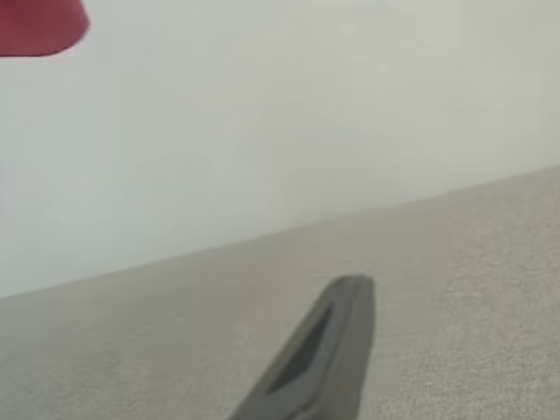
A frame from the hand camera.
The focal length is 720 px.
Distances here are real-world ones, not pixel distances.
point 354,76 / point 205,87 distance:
13.2 cm
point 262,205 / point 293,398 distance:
63.0 cm
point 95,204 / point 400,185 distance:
30.0 cm
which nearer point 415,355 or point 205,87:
point 415,355
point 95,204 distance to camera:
78.3 cm
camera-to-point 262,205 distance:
71.8 cm
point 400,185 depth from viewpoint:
65.8 cm
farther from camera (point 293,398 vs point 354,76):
point 354,76
